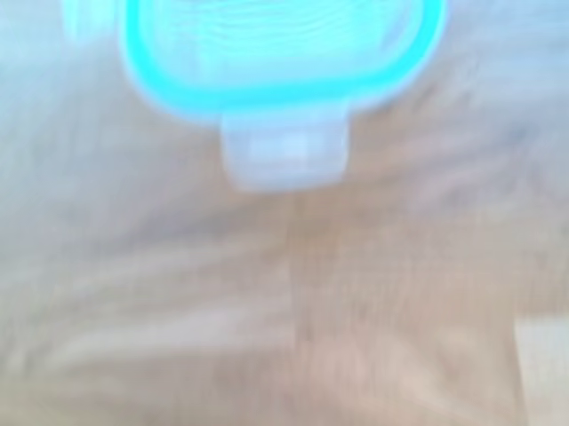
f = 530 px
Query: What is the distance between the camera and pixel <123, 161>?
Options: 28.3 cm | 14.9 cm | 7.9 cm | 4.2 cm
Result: 28.3 cm
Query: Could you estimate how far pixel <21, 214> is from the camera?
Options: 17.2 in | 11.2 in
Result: 11.2 in
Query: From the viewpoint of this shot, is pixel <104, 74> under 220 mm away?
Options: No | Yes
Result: No
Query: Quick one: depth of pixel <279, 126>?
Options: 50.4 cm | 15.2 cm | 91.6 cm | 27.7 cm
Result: 27.7 cm
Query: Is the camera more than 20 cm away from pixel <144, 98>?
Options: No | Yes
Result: Yes
